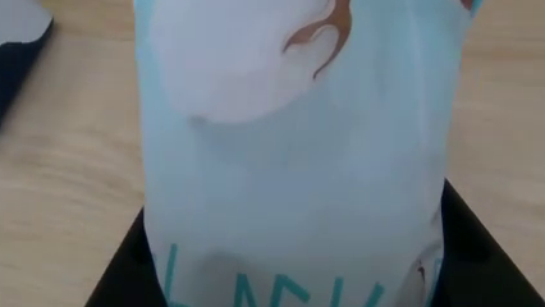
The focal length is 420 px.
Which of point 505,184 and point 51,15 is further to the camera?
point 51,15

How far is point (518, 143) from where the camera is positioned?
256mm

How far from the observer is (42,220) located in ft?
0.909

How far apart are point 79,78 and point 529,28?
0.316 meters

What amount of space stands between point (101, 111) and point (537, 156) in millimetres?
286

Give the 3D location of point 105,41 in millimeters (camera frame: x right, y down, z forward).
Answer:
(-126, -85, 317)

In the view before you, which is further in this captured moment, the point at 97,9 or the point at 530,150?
the point at 97,9

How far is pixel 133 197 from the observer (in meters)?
0.274

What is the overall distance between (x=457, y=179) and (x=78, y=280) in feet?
0.793

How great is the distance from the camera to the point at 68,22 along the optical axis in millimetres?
327

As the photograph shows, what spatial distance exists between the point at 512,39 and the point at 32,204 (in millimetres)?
340

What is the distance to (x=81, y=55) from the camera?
0.315 meters

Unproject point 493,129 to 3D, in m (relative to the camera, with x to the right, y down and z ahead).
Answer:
(0.137, -0.015, 0.261)

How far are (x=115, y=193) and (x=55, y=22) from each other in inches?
6.15

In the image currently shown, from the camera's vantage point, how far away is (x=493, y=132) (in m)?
0.260

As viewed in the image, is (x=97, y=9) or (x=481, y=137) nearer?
(x=481, y=137)

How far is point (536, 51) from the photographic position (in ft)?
0.899

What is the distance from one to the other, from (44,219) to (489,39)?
1.051 ft

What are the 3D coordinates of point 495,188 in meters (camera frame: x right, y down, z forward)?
(0.132, 0.021, 0.248)

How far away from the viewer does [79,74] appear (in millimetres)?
310

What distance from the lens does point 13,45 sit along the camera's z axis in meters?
0.291
